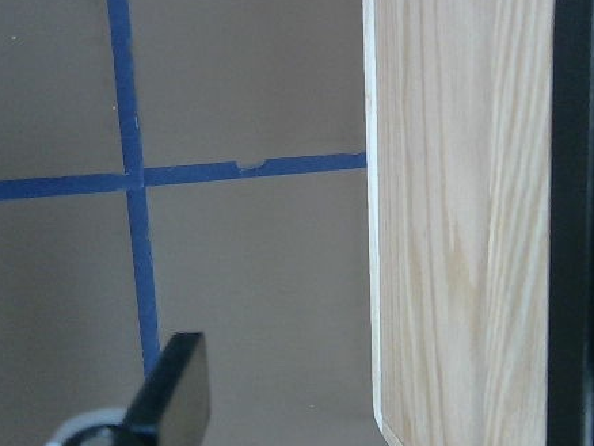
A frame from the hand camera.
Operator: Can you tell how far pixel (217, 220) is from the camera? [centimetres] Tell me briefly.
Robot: Estimated at 36.1 centimetres.
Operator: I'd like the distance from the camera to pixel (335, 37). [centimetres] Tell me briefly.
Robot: It's roughly 35.3 centimetres from the lens.
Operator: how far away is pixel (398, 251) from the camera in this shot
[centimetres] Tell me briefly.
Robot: It's about 34.6 centimetres away.
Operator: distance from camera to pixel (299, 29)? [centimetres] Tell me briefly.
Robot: Somewhere near 34.6 centimetres.
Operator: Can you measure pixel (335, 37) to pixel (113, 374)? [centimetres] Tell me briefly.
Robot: The distance is about 22.7 centimetres.
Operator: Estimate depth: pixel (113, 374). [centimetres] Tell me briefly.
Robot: The camera is 36.8 centimetres from pixel (113, 374).
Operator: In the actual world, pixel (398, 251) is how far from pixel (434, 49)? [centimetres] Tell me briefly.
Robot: roughly 11.6 centimetres
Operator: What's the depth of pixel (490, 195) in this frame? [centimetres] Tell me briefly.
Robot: It's about 25.0 centimetres away.
